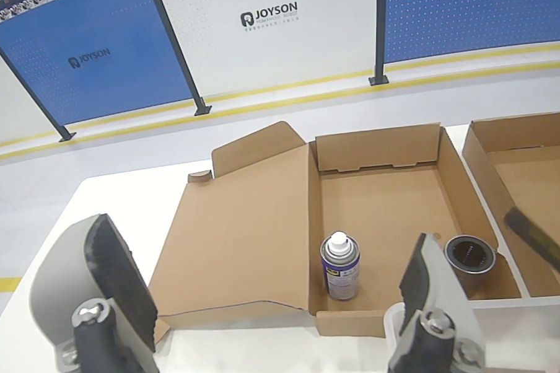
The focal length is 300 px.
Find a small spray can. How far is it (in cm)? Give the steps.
Pixel: (342, 269)
Endpoints: (321, 265), (360, 265)
Apparent size = 360 - 321 = 39 px
Real size: about 4.3 cm
Distance = focal length * real size / apparent size = 300 * 4.3 / 39 = 33.1 cm
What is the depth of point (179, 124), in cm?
244.2
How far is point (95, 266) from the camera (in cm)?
9.2
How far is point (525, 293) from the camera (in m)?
0.35
